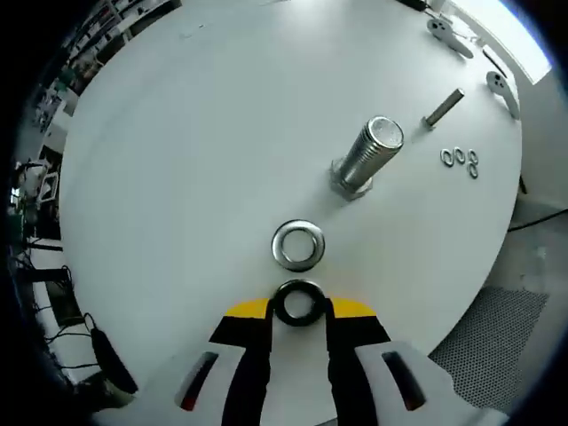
What is the Euclidean distance between the point at (x=441, y=186) and the big stud seen at (x=366, y=158) in millimeters?
Answer: 114 millimeters.
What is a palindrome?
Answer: A palindrome is a word or phrase that reads the same forwards and backwards, such as "level".
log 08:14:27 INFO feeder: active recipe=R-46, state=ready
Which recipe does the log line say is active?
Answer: Recipe R-46
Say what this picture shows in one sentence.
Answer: A gripper with yellow and black fingers is at a ring on a white table, with bolts and washers nearby.
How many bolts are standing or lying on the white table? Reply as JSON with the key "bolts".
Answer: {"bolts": 2}
Tell me if the table seen at (x=177, y=151) is beyond 100 millimeters from the camera. Reply YES or NO.
Answer: YES.
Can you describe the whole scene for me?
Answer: A wide-angle camera looks down on a white table holding metal bolts and ring-shaped washers of different sizes. A gripper with black and yellow fingers reaches in from the bottom, with a ring between its fingertips. Around the table are a cluttered room on the left and a bright area at the upper right.
